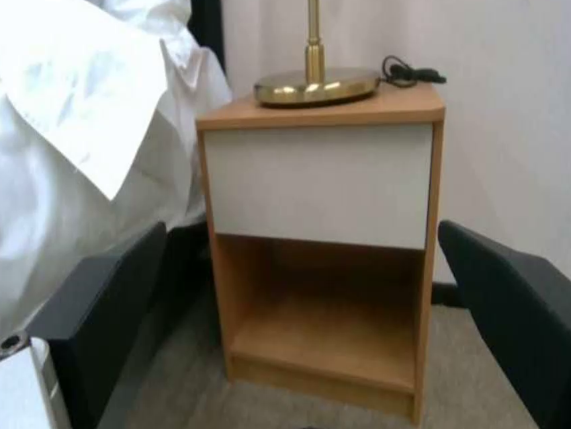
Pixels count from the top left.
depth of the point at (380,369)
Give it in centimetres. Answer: 63.2 centimetres
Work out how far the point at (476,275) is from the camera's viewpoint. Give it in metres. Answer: 0.119 metres
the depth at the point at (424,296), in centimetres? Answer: 54.7 centimetres
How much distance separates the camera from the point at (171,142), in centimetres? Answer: 40.7 centimetres
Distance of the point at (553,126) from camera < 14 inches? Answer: no
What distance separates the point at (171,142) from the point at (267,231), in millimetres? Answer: 233 millimetres
